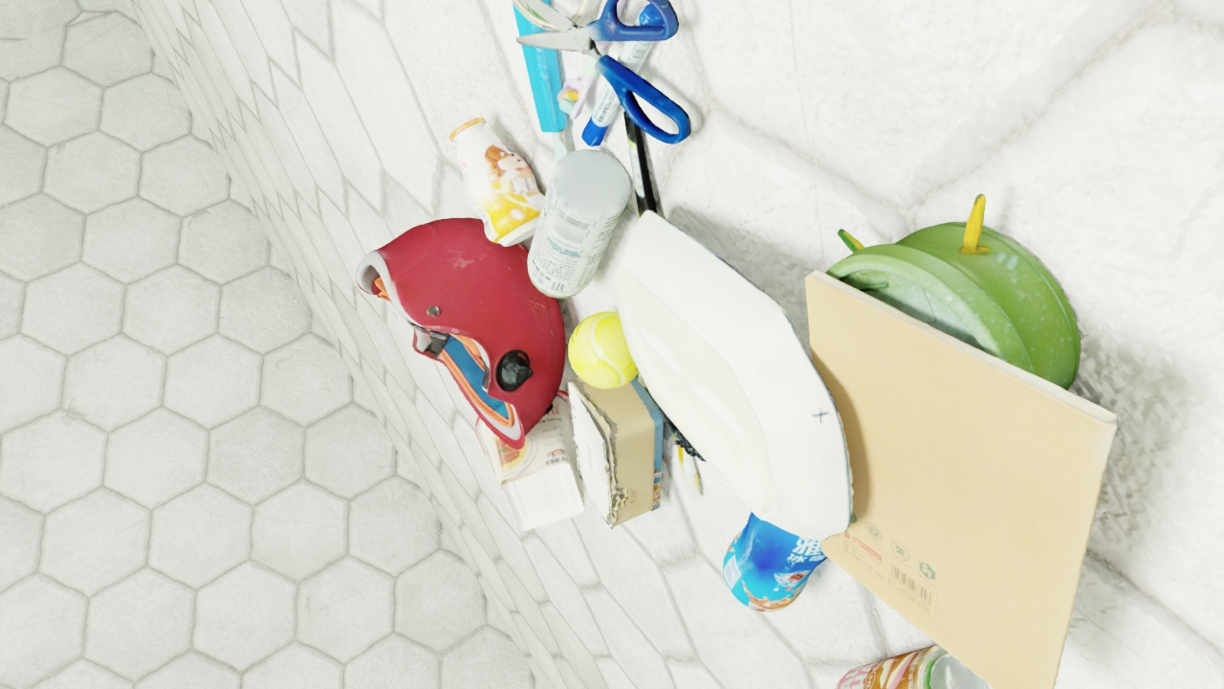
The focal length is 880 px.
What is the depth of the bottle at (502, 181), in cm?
76.5
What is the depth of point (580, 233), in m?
0.66
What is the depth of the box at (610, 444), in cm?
82.9
